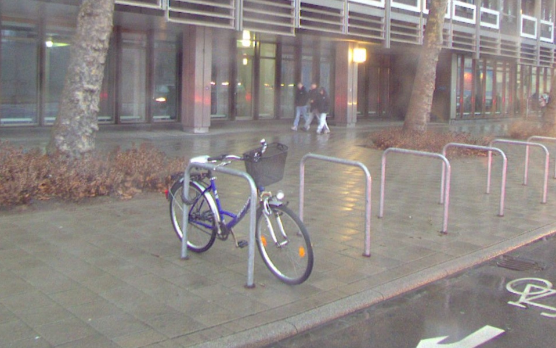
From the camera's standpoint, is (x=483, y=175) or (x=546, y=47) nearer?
(x=483, y=175)

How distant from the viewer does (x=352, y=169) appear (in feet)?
36.2

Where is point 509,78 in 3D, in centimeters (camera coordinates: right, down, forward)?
(1257, -507, 3194)

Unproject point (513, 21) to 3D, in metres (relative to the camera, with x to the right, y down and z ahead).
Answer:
(12.69, -7.94, 31.32)

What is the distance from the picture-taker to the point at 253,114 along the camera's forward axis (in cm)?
2238

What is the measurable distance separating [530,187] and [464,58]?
1954 cm

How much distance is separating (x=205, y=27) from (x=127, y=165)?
974 centimetres

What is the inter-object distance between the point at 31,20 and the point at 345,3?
9934mm

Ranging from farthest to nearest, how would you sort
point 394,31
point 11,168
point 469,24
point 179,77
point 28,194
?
point 469,24, point 394,31, point 179,77, point 11,168, point 28,194

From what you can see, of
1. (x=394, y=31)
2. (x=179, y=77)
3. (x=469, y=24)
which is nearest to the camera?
(x=179, y=77)

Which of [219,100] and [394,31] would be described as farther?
[394,31]

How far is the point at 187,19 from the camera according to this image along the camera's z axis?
14.3 meters

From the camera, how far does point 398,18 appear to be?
2326 cm

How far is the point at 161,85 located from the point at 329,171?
13.9m

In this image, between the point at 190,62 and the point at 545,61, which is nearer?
the point at 190,62

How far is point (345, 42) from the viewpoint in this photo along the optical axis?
21922mm

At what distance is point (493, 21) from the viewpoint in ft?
89.3

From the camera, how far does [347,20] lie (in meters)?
19.2

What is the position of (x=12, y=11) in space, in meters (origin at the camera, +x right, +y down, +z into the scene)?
(-7.22, -4.21, 14.84)

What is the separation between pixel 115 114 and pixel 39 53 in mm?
3063

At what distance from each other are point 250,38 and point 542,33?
60.2 ft

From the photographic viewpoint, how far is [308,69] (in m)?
28.5

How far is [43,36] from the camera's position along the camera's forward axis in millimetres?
15621
